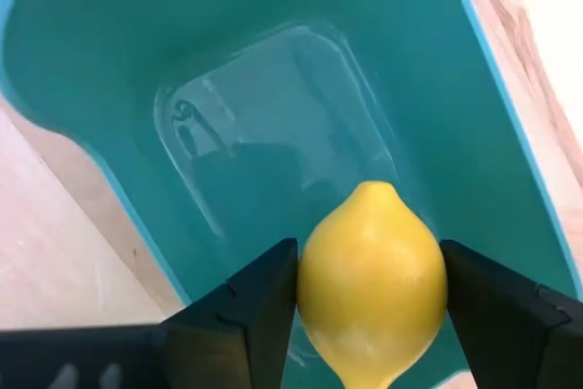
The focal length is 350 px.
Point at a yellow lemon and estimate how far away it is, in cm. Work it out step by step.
Pixel: (373, 287)
Opposite edges: (316, 225), (424, 351)
Apparent size = √((424 − 316)² + (351 − 225)²) = 166 px
True size ≈ 4.3 cm
Distance from the camera = focal length × true size / apparent size = 350 × 4.3 / 166 = 9.1 cm
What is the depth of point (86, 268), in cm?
12.8
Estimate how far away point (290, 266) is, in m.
0.089
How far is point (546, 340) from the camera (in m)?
0.061
